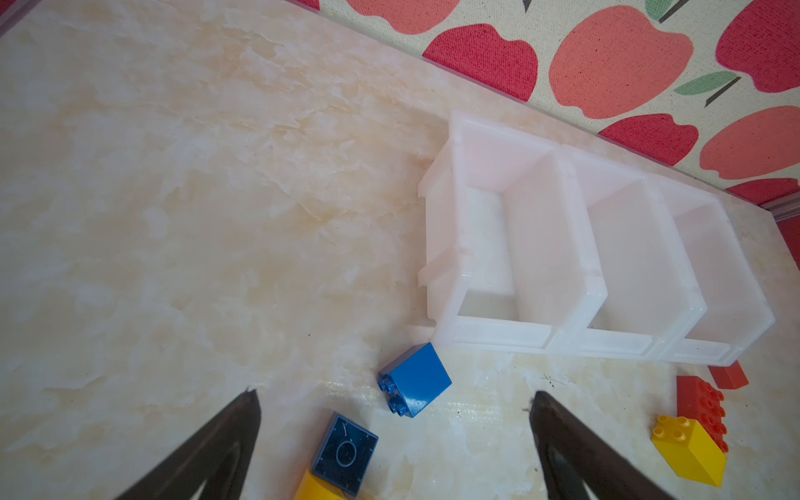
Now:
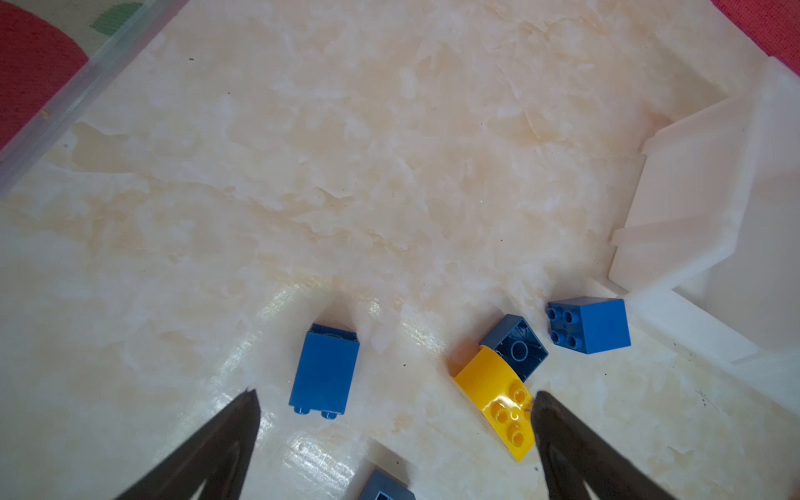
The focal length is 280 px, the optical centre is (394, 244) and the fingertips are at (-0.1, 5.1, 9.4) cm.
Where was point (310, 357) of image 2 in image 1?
out of view
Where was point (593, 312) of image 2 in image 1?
[404, 372]
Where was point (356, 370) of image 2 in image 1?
out of view
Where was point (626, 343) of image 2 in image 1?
[448, 383]
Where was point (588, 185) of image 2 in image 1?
[382, 242]
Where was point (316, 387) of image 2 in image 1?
out of view
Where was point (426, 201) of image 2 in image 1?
[207, 335]
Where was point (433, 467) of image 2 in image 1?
out of view
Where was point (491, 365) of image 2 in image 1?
[314, 493]
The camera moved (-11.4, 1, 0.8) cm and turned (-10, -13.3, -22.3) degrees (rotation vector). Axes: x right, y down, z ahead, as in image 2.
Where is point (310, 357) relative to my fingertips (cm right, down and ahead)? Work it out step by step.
Match in image 1: out of view, so can't triangulate
Estimated depth: about 16.0 cm
Right of the camera: about -4.8 cm
Down from the camera: about 6.0 cm
Offset = (right, down, depth) - fingertips = (-4.8, 6.0, 16.0) - (-0.1, 5.1, 9.4) = (-4.7, 0.9, 6.6) cm
Between the fingers? no
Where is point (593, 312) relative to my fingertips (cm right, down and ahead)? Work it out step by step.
Match in image 1: (404, 372)
Lens distortion: small
Corrected for the turn = (404, 372) rotated by (10, 13.3, 22.3) degrees = (428, 326)
Disparity in x = 428 - 593 = -165 px
Pixels from centre = 428 - 394 = 34 px
Depth = (focal length * move right - pixels from centre * move ahead) / disparity = (280 * (-11.4) - 34 * 0.8) / (-165) = (-3192 - 27.2) / (-165) = -3219.2 / (-165) = 19.5 cm
Right of the camera: about 13.9 cm
Down from the camera: about 4.4 cm
Offset = (right, down, depth) - fingertips = (13.9, 4.4, 19.5) - (-0.1, 5.1, 9.4) = (14.0, -0.7, 10.1) cm
Between the fingers? no
